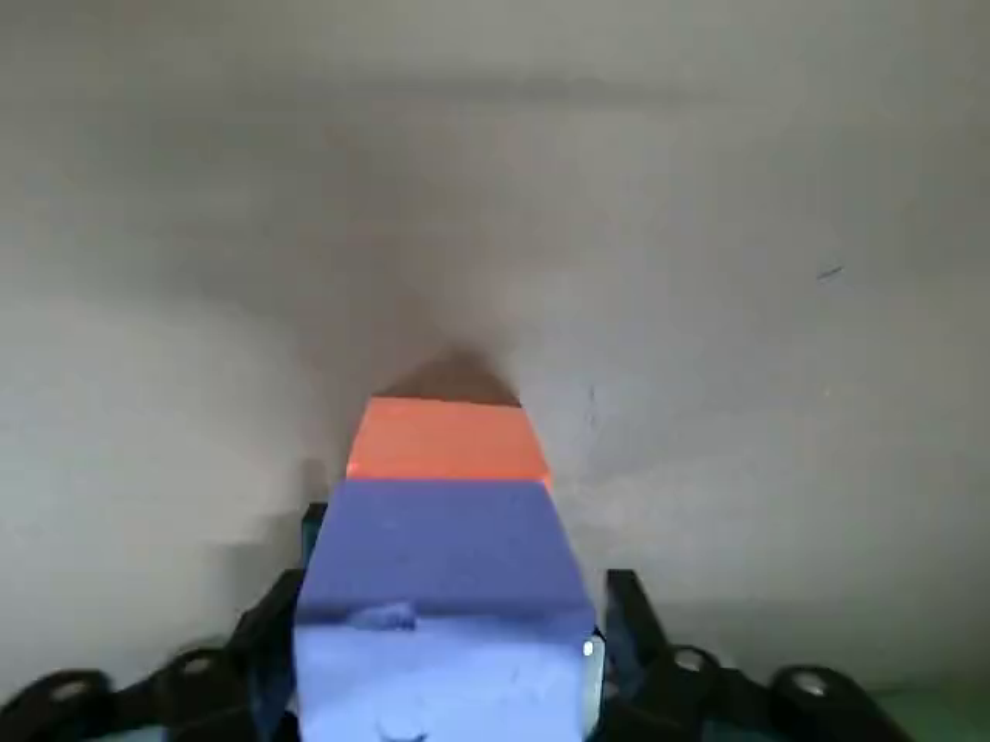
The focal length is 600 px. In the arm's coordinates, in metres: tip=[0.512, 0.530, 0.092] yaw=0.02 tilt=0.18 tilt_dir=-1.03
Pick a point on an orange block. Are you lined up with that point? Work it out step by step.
Orange block: pixel (450, 442)
Where the gripper would land: (464, 583)
Offset right in the picture: about -0.002 m
Offset up in the picture: about 0.018 m
Picture right, in the arm's axes = (cos(yaw), sin(yaw)) = (cos(0.02), sin(0.02)) = (1.000, 0.020)
Picture up, in the arm's axes = (-sin(yaw), cos(yaw)) = (-0.020, 1.000)
Move = offset right * picture right + offset up * picture up = -0.002 * (1.000, 0.020) + 0.018 * (-0.020, 1.000) = (-0.002, 0.018) m
Target = tip + move = (0.512, 0.530) + (-0.002, 0.018) = (0.510, 0.548) m
Length of the move = sqrt((-0.002)^2 + 0.018^2) = 0.018 m
Lined up (within 0.02 m)? 0.018 < 0.02, so yes
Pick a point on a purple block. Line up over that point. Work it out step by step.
Purple block: pixel (441, 612)
Where the gripper would land: (464, 583)
Offset right in the picture: about -0.005 m
Offset up in the picture: about 0.018 m (measured in the arm's xy plane; from this camera angle, the point appears below the landing spot)
Picture right, in the arm's axes = (cos(yaw), sin(yaw)) = (cos(0.02), sin(0.02)) = (1.000, 0.020)
Picture up, in the arm's axes = (-sin(yaw), cos(yaw)) = (-0.020, 1.000)
Move = offset right * picture right + offset up * picture up = -0.005 * (1.000, 0.020) + 0.018 * (-0.020, 1.000) = (-0.005, 0.018) m
Target = tip + move = (0.512, 0.530) + (-0.005, 0.018) = (0.507, 0.548) m
Length of the move = sqrt((-0.005)^2 + 0.018^2) = 0.019 m
Lined up before moving (within 0.02 m)? 0.019 < 0.02, so yes
